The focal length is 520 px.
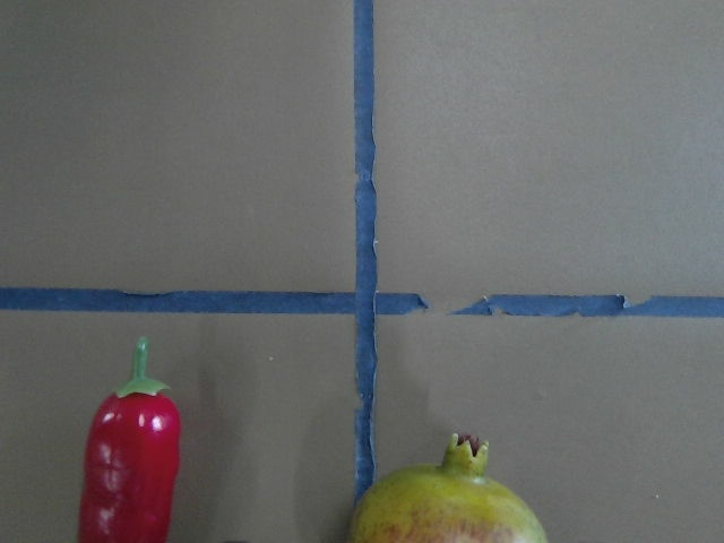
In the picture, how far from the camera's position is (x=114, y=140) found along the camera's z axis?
0.798 feet

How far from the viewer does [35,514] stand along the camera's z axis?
21.7 centimetres

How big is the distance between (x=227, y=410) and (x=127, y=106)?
0.149 metres

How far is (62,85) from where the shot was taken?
0.806ft

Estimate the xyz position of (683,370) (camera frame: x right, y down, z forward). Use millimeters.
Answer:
(153, 48, 249)

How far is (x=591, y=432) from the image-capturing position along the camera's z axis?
0.241 meters

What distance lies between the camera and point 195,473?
0.224 m

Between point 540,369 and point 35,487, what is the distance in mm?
226

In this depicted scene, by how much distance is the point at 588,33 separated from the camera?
27.1 cm

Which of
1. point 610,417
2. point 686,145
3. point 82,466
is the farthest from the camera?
point 686,145

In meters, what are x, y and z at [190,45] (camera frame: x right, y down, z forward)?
(-0.084, -0.109, 0.253)

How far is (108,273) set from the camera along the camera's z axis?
234 mm

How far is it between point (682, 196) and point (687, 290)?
1.87 inches

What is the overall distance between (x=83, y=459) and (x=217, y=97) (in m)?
0.173

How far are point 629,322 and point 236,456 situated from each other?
0.629 ft

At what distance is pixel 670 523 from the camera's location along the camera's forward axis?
0.780 feet

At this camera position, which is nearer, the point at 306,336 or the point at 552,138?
the point at 306,336

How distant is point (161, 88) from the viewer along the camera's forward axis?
0.249 metres

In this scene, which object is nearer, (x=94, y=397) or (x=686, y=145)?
(x=94, y=397)

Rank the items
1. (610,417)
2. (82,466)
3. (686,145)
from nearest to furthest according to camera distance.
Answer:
(82,466) → (610,417) → (686,145)

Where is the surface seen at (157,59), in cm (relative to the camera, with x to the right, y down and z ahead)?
(-9.9, -10.1, 25.1)

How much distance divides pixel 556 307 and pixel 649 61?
14.1 centimetres

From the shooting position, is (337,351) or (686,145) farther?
(686,145)
